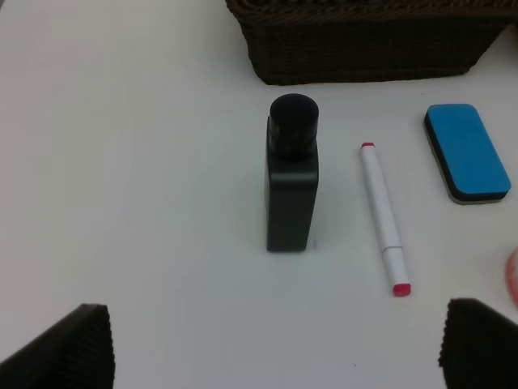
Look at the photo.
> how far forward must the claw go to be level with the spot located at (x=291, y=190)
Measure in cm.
20.9 cm
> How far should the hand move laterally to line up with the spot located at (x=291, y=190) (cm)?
1.7 cm right
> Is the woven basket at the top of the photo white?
No, it's dark brown.
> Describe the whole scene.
Several items rest on a plain white surface, including a black bottle-like object, a white marker with red ends, and a blue and black rectangular eraser-like object. A dark woven basket sits at the top, and part of a red and white object shows at the right edge. Two dark gripper fingers are visible in the bottom corners.
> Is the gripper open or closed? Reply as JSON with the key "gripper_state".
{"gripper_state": "open"}
